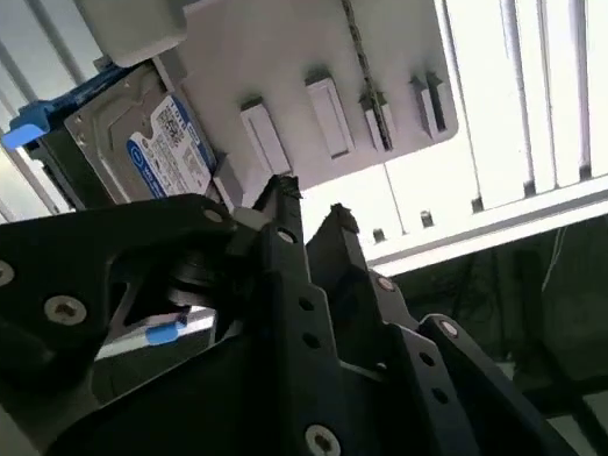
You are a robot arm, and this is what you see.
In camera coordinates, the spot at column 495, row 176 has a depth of 0.357 m.
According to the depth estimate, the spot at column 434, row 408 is 0.079 m from the camera.
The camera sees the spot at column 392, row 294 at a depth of 0.122 m.
